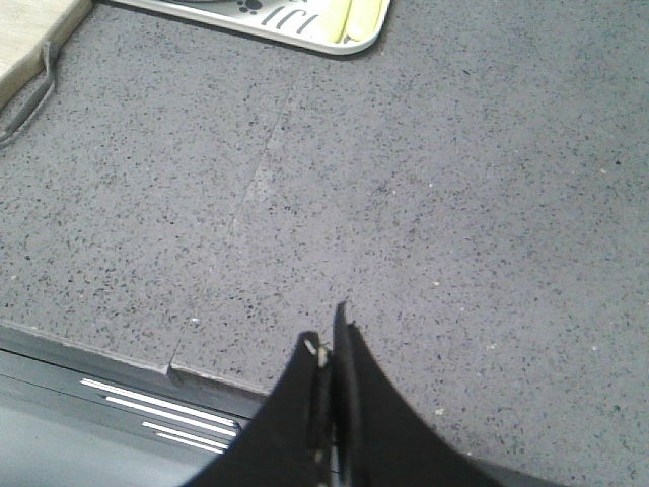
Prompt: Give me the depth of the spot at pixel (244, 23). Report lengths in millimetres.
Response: The camera is 385 millimetres from the spot at pixel (244, 23).

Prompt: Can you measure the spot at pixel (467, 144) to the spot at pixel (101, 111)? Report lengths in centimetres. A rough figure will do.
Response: Roughly 25 centimetres in a straight line.

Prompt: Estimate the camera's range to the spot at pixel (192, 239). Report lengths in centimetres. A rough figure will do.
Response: Maybe 30 centimetres.

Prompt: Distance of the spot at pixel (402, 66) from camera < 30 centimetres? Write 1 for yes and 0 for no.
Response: 0

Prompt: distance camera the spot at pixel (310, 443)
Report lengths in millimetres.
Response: Depth: 71 millimetres.

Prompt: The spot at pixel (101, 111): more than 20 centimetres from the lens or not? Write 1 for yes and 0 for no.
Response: 1

